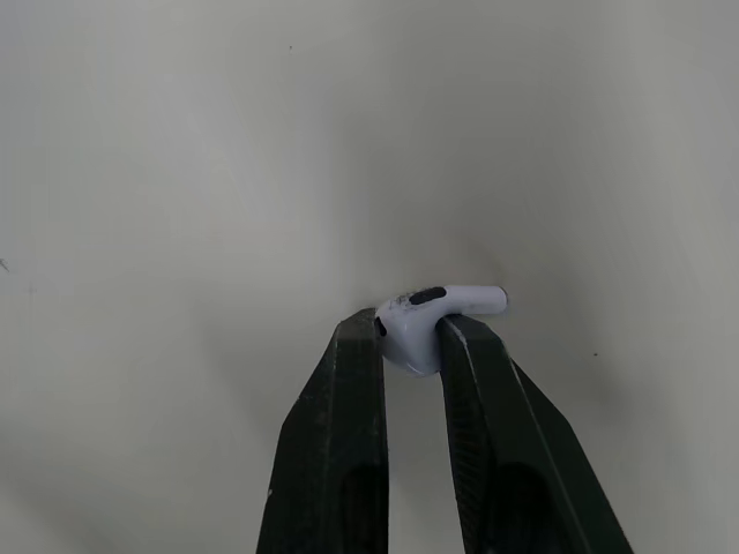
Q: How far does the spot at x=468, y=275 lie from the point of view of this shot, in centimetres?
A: 10.2
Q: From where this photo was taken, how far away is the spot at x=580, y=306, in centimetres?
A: 10.5
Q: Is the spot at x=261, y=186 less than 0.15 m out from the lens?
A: Yes
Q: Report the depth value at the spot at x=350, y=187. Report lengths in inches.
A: 3.8
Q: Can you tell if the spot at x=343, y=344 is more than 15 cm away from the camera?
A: No
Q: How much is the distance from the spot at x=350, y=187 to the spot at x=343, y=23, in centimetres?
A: 3.2
